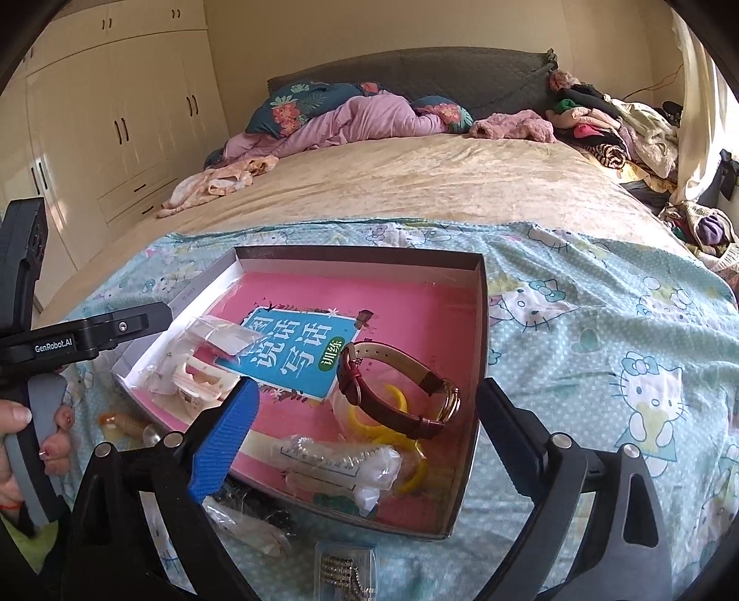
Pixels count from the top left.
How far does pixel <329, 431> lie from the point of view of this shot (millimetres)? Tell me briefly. Around 168 mm.
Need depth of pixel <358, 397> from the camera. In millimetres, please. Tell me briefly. It's roughly 137 mm from the lens.
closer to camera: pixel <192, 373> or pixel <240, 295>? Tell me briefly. Pixel <192, 373> sits closer.
